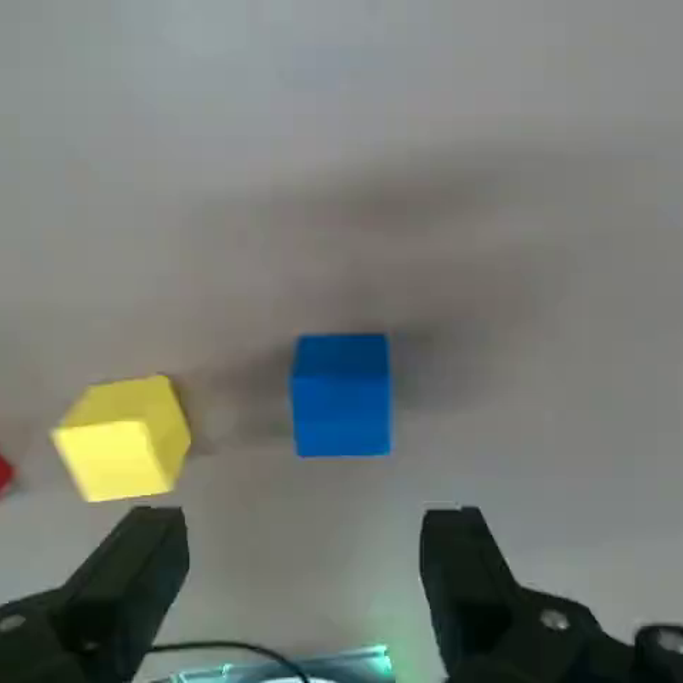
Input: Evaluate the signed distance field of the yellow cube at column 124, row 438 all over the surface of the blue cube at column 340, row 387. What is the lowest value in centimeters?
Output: 7.1
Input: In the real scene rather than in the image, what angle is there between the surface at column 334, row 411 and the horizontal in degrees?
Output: 3
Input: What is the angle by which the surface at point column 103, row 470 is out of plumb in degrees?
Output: 89
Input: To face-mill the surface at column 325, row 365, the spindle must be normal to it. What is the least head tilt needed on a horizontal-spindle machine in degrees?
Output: 0
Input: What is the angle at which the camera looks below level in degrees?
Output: 64
